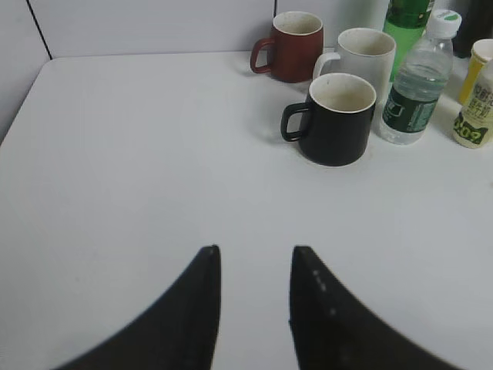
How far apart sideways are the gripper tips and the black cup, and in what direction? right 0.087 m
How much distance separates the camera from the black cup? approx. 0.460 m
